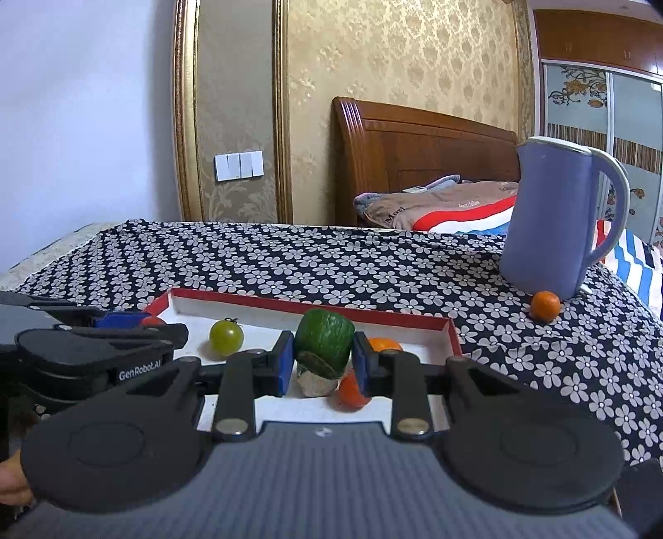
Query: How far off is pixel x=309, y=58 from whoever took this picture?
Result: 1.05 m.
Query: Pixel x=521, y=41: how much farther than pixel x=441, y=67?
Result: 0.33 m.
Query: What distance is pixel x=452, y=195 from the camera at?
Result: 1.29 m.
Query: how much farther is pixel x=321, y=43 compared to pixel x=210, y=245
Result: 0.48 m.
Query: How far from the camera would you say pixel x=418, y=236 is?
Result: 0.58 m.
